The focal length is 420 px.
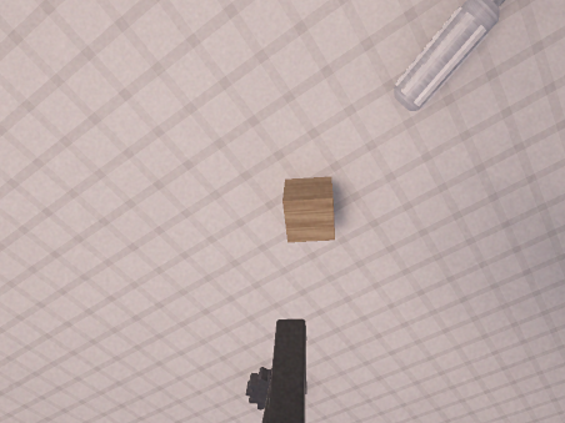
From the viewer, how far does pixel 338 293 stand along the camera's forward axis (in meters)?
0.308

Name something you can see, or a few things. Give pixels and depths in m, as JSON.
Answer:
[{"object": "screwdriver", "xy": [473, 21], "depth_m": 0.194}, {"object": "cube", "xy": [309, 210], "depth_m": 0.239}]

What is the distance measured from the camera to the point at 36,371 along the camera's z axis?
0.373m

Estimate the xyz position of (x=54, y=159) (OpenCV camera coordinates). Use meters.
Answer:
(-0.134, -0.030, 0.266)

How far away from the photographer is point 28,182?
0.906ft

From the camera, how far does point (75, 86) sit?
0.798 feet

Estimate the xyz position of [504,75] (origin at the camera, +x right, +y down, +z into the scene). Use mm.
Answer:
(121, -73, 222)

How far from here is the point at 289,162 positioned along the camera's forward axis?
0.842 ft

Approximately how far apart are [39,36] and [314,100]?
0.142 m

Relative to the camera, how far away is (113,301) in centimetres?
32.5

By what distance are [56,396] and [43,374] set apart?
0.031 meters

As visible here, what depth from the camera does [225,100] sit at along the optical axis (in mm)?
240

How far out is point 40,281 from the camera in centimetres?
31.8
